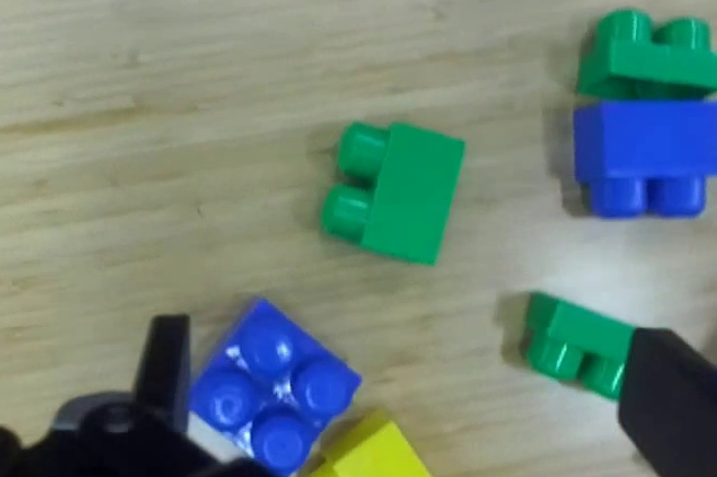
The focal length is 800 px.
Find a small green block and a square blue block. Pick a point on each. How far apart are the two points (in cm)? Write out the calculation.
Small green block: at (577, 350), depth ≈ 40.0 cm
Square blue block: at (275, 386), depth ≈ 37.2 cm
Offset in the image plane ≈ 15.1 cm
Depth offset = 40.0 - 37.2 = 2.8 cm
Total distance = sqrt(offset in the image plane^2 + depth offset^2) = sqrt(15.1^2 + 2.8^2) = 15.4 cm
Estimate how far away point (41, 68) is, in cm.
40.5
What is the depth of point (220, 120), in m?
0.411
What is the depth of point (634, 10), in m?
0.400
